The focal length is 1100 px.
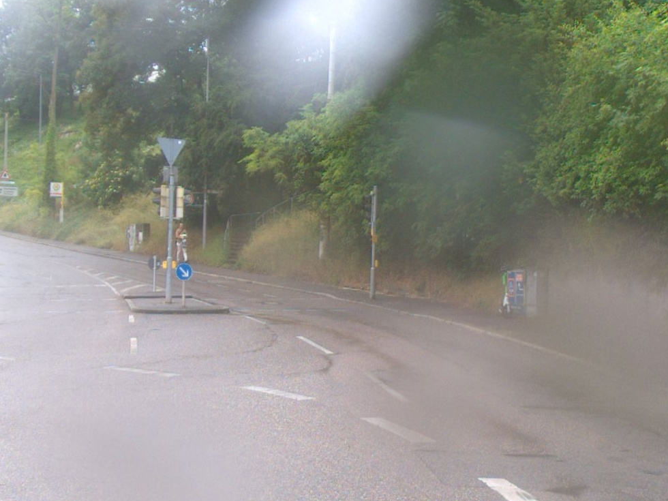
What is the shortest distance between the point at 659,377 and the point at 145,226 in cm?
4616

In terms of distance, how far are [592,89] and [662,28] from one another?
1.97m

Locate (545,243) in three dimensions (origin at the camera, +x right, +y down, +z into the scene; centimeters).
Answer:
(512, -17, 2653)

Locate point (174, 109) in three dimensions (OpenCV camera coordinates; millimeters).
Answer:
(-7759, -6566, 54109)

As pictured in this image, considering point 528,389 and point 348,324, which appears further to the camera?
point 348,324

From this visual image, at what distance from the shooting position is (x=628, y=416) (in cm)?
1191

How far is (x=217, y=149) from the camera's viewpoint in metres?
51.4

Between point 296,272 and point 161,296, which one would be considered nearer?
point 161,296

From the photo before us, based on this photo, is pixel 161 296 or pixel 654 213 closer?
pixel 654 213

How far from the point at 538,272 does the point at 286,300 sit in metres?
9.54

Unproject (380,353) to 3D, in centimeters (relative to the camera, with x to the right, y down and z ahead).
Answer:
(77, 165, 1846)

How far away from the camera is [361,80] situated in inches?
1614

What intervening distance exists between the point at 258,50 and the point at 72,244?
16578 millimetres

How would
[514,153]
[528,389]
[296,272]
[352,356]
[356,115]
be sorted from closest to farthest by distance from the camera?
1. [528,389]
2. [352,356]
3. [514,153]
4. [356,115]
5. [296,272]

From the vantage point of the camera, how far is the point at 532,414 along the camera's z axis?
38.7 feet

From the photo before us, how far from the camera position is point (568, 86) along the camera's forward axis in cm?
2101

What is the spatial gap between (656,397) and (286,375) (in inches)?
196

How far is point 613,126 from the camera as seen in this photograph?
19974 mm

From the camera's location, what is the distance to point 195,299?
106 feet

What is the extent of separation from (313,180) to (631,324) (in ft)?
68.5

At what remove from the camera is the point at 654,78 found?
1859cm

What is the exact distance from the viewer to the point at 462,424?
437 inches

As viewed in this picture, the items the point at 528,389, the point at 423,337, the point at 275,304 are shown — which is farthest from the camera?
the point at 275,304
